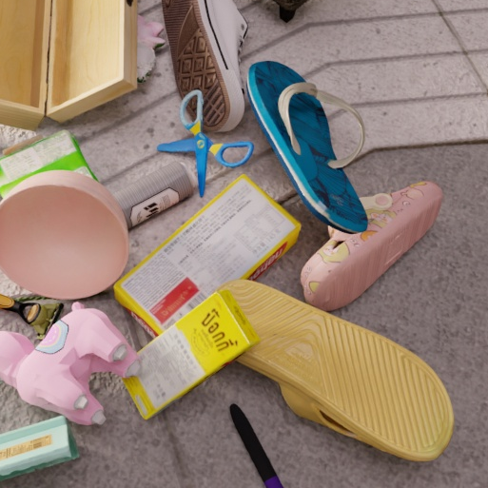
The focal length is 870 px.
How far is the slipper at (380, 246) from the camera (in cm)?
93.8
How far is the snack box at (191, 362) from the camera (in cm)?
86.0
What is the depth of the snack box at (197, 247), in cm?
94.9
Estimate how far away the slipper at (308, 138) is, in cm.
94.9
